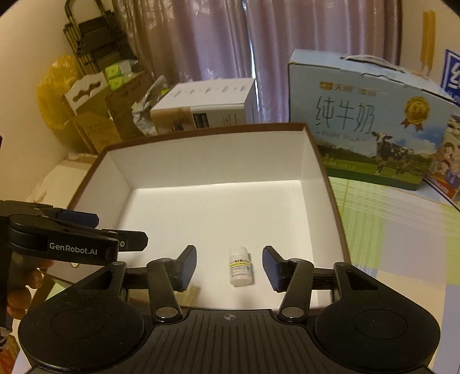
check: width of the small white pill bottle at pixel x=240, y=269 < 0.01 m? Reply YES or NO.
NO.
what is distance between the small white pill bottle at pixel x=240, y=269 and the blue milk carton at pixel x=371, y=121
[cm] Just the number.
28.2
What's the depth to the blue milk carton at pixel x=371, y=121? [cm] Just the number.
25.3
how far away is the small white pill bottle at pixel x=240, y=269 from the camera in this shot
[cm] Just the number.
25.4
